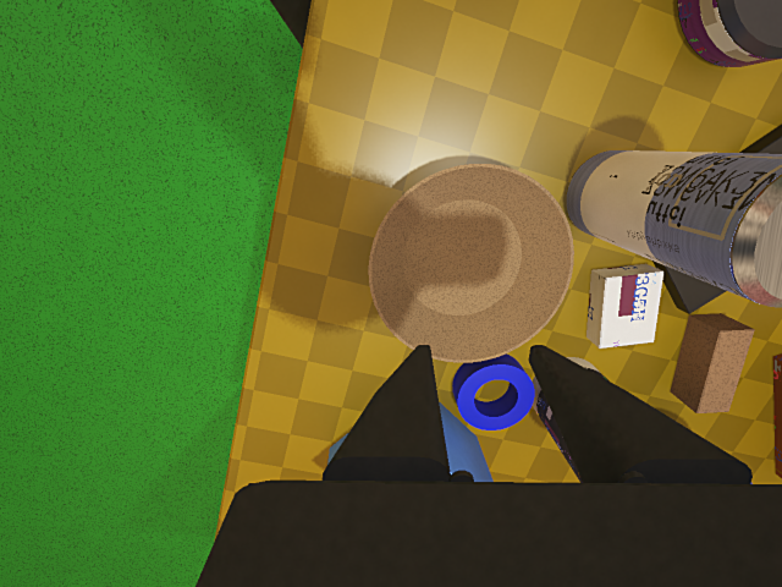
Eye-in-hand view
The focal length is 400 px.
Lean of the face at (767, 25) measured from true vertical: 90°
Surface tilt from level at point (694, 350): 90°
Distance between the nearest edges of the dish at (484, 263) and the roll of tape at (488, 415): 15mm
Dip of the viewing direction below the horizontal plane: 69°
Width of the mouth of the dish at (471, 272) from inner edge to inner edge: 122mm
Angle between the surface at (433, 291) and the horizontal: 0°
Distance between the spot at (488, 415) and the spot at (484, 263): 113mm
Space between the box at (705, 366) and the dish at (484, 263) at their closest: 114mm
